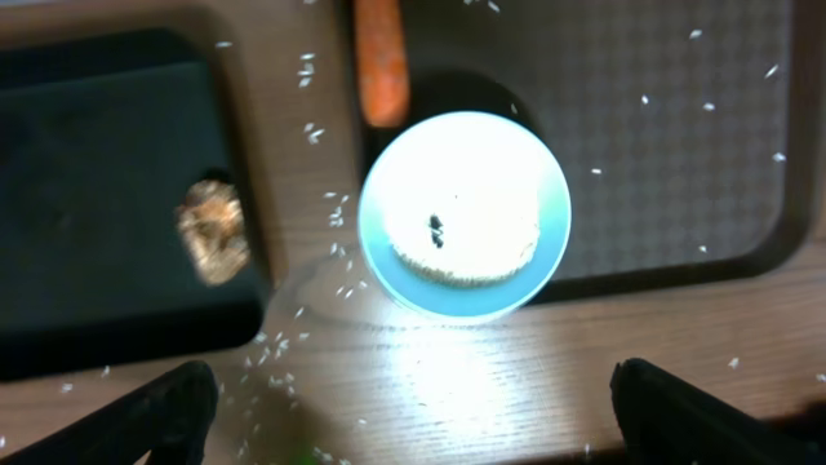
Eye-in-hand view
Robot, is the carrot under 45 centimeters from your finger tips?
Yes

